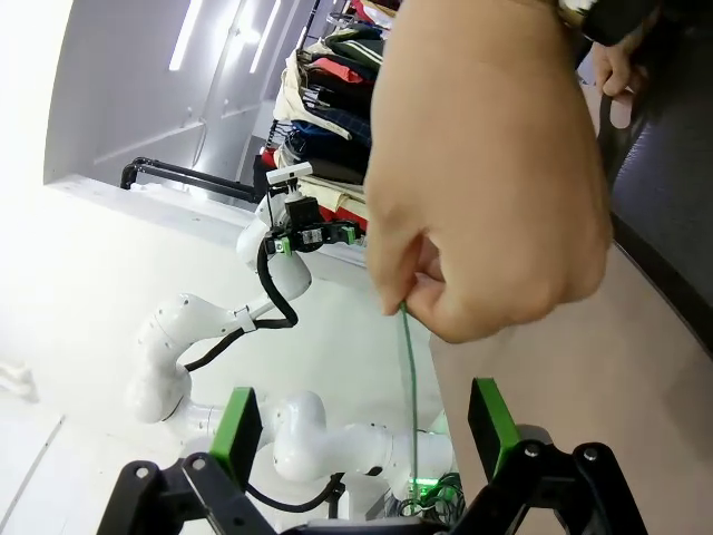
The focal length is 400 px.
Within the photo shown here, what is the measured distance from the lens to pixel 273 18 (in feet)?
14.60

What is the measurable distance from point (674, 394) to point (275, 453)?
0.69 meters

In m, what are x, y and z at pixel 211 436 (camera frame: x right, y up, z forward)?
(-0.302, -0.327, 0.748)

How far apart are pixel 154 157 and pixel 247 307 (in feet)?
9.03

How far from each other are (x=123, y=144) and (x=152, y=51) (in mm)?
665

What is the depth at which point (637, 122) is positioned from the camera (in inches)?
12.38

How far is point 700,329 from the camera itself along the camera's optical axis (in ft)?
0.81

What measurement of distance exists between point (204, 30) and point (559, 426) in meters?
3.62

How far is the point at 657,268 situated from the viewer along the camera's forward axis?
0.30 metres

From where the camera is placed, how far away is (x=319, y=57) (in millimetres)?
1515

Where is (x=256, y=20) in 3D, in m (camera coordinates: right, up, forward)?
(-1.165, 2.972, 3.888)

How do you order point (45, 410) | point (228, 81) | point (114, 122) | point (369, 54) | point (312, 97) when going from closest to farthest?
point (369, 54) → point (312, 97) → point (114, 122) → point (45, 410) → point (228, 81)

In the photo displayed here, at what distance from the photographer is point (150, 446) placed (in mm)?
2509

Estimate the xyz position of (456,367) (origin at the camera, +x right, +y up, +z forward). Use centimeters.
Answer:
(17.7, -16.0, 69.4)

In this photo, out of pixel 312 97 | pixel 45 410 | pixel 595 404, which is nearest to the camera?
pixel 595 404

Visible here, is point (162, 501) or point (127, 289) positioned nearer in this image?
point (162, 501)

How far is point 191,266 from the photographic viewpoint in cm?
180.2

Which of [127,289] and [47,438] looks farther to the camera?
[47,438]

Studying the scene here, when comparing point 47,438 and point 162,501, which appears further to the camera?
point 47,438

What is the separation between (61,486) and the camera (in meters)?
1.96

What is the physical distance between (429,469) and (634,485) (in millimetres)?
602

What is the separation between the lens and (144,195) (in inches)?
73.76

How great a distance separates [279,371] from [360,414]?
53.9 cm
